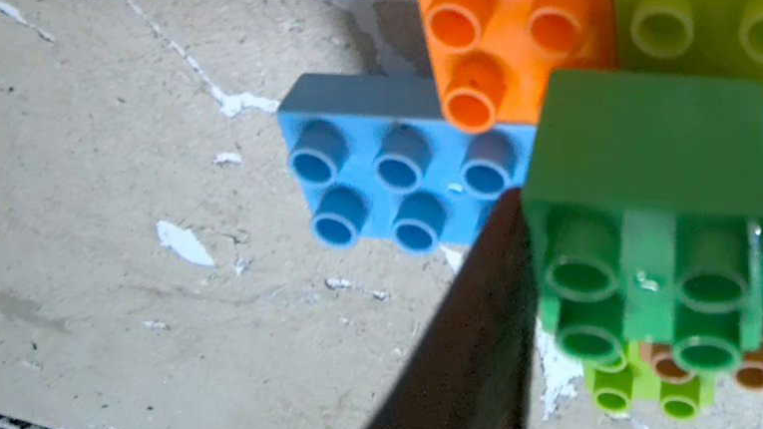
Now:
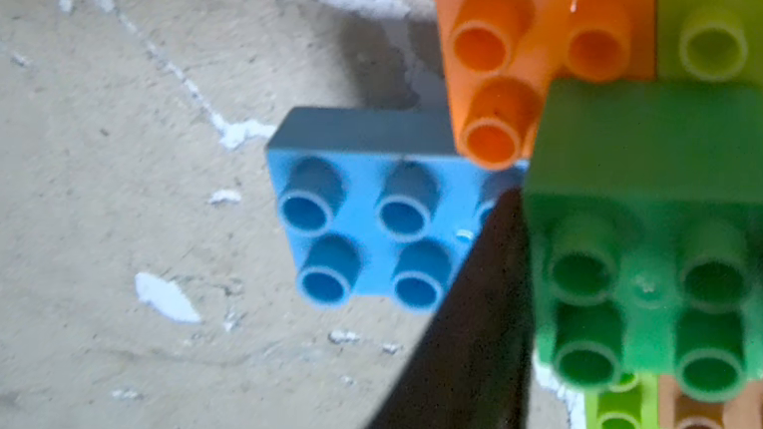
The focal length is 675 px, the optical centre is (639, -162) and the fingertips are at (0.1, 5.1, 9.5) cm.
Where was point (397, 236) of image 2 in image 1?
[394, 189]
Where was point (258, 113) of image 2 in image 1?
[251, 86]
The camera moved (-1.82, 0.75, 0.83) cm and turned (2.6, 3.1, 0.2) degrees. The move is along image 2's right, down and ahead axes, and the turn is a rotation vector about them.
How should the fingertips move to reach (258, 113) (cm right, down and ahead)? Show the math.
Match in image 1: (251, 86)
Lens distortion: small
With the camera's turn undone = (251, 86) rotated by (-2.6, -3.1, -0.2) degrees = (194, 132)
Shift in x = 194 - 258 = -64 px
Pixels from centre = 194 - 639 = -445 px
Depth = (focal length * move right - pixels from centre * move ahead) / shift = (675 * (-1.82) - (-445) * 0.83) / (-64) = (-1228.5 - (-369.35)) / (-64) = -859.15 / (-64) = 13.4 cm
Right of the camera ≈ -7.6 cm
Down from the camera ≈ 5.1 cm
Offset = (right, down, depth) - fingertips = (-7.6, 5.1, 13.4) - (0.1, 5.1, 9.5) = (-7.7, 0.0, 3.9) cm
Would closing now pinch that exact spot? no
